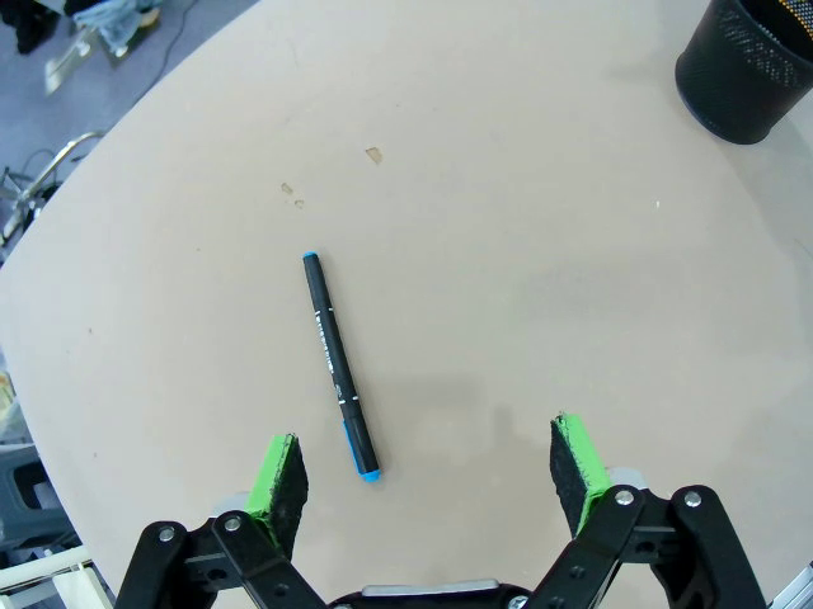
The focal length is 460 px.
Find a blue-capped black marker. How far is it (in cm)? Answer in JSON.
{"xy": [339, 362], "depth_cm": 24.4}
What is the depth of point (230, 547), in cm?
8.6
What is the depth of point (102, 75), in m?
1.408
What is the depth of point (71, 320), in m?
0.292
